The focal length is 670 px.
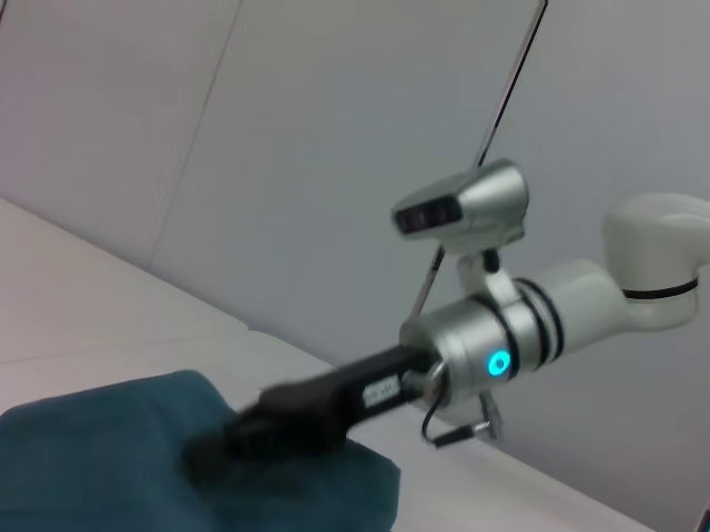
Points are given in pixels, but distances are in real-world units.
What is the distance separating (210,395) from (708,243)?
0.349 metres

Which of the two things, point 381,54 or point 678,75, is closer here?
point 678,75

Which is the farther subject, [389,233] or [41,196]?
[41,196]

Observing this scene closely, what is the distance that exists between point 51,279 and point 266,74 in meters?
0.373

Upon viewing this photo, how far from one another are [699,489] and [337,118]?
1.919 ft

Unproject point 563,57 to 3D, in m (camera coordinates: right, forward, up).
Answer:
(0.234, 0.741, 0.233)

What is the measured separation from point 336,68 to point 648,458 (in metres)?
0.579

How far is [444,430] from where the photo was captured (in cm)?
77.8

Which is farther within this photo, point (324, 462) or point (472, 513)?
point (472, 513)

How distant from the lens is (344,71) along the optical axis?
0.846 m

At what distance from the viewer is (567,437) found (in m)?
0.765

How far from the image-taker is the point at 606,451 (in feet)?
2.456

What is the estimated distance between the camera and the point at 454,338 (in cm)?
42.2

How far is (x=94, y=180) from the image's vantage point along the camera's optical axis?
3.278 feet

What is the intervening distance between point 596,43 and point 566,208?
0.177 m

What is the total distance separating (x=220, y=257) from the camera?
3.044 ft

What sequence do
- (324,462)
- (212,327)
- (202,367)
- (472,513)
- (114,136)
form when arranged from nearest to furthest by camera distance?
1. (324,462)
2. (472,513)
3. (202,367)
4. (212,327)
5. (114,136)

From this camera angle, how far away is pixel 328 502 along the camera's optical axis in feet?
1.247

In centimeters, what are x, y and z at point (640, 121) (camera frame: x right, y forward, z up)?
(30.5, 71.2, 15.6)

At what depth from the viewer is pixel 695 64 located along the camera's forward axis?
2.270 feet

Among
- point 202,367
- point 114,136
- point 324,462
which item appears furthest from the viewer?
point 114,136

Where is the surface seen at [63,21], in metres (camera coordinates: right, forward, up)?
(-0.419, 1.009, 0.369)

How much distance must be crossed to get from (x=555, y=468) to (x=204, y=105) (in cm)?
64.4
